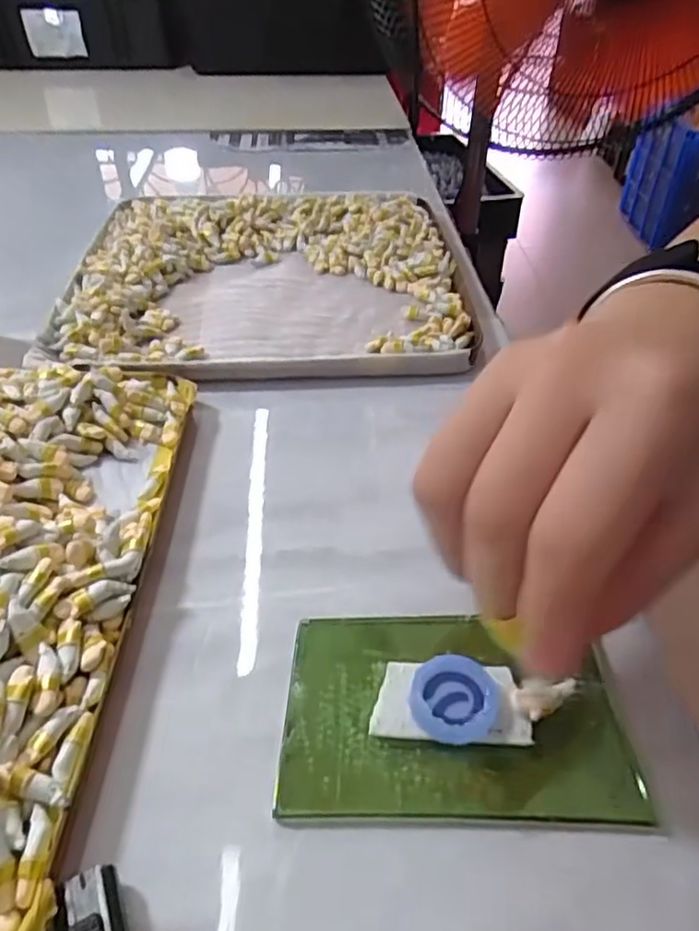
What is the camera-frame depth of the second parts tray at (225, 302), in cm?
40.9
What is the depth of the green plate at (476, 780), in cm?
20.0
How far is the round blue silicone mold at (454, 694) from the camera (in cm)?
19.8
